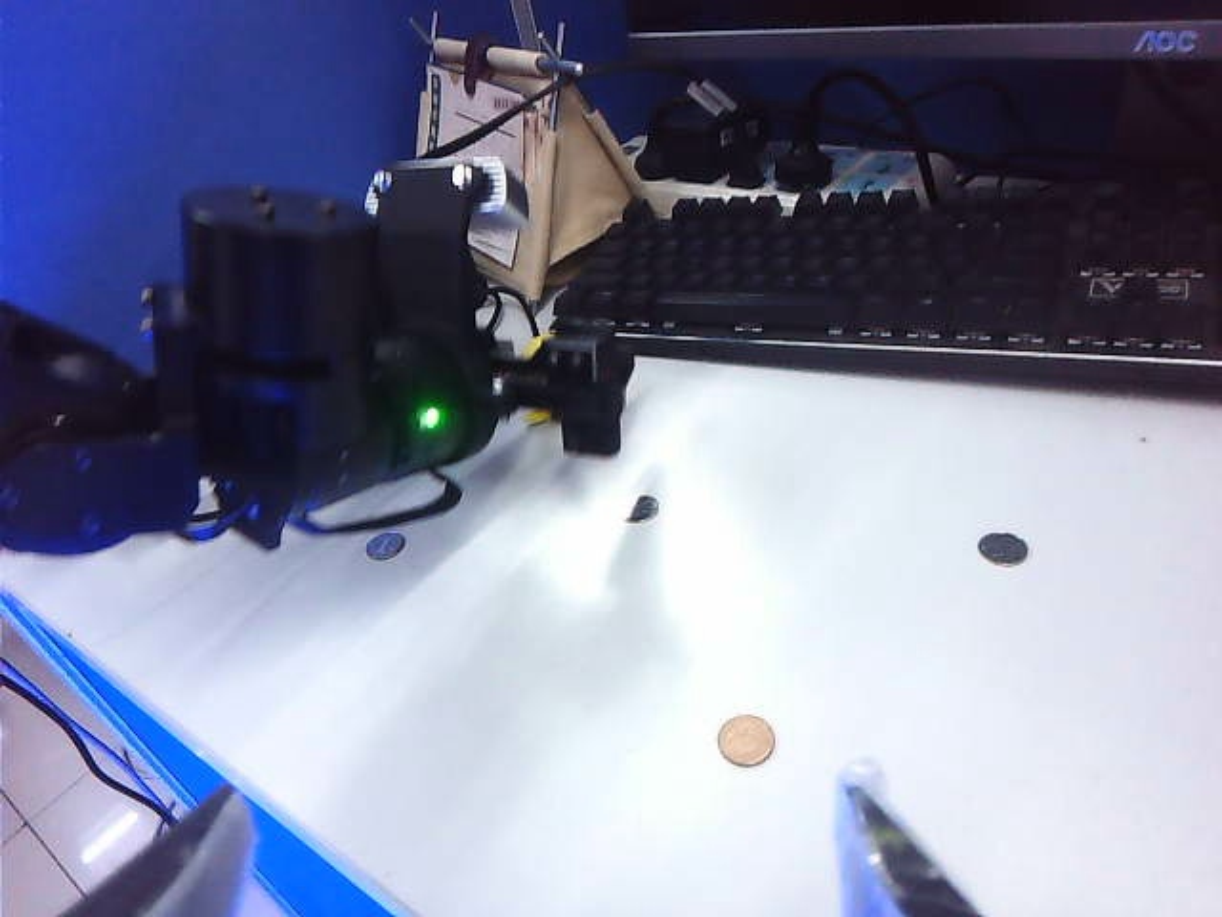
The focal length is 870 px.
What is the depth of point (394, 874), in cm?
30.1
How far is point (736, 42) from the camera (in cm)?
51.3
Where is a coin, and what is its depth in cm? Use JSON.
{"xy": [745, 738], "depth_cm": 31.4}
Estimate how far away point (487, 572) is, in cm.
40.9
